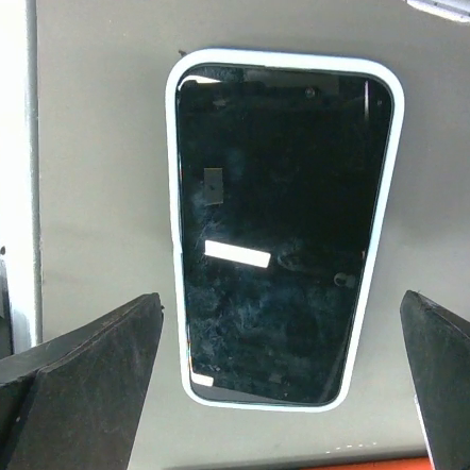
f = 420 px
Q: After going 6 cm forward, am I still short of the phone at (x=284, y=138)? True or false?
A: False.
